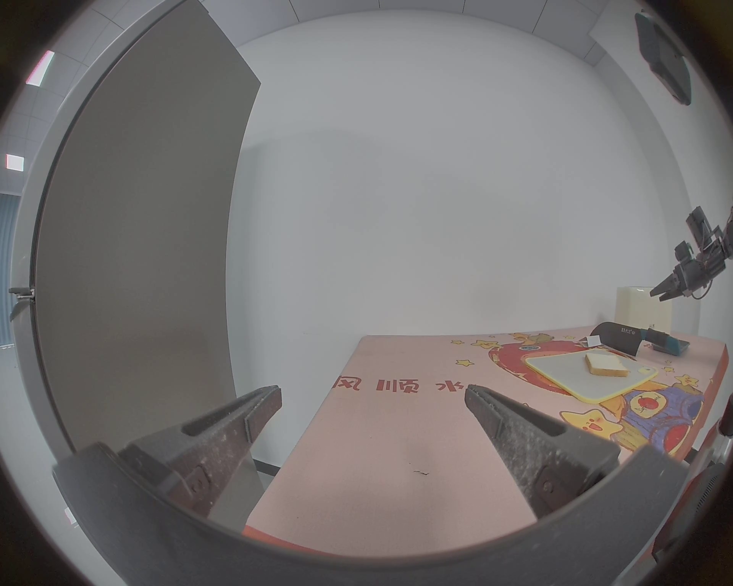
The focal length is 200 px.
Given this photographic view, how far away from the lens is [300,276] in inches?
23.01

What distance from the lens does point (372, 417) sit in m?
0.21

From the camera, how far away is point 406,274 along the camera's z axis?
1.859ft

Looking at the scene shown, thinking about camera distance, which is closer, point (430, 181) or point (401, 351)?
point (401, 351)

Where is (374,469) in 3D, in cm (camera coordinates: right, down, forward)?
(0.7, 15.3, 13.8)

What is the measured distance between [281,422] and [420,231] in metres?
0.78

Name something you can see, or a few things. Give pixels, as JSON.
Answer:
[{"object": "grey panel", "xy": [131, 252]}]

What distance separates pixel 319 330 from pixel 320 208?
1.200ft

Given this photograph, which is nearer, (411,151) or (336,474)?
(336,474)

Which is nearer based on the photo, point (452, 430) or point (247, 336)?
point (452, 430)

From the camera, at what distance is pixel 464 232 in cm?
54.7

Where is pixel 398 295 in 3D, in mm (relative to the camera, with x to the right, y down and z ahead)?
(92, 12, 571)

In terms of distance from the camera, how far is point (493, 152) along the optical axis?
51.3 centimetres

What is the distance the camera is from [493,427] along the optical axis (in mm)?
69

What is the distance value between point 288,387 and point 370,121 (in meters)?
0.92

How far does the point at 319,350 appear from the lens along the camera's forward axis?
588mm

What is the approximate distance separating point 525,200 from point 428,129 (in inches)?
15.55

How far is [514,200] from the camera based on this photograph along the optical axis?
0.52 m
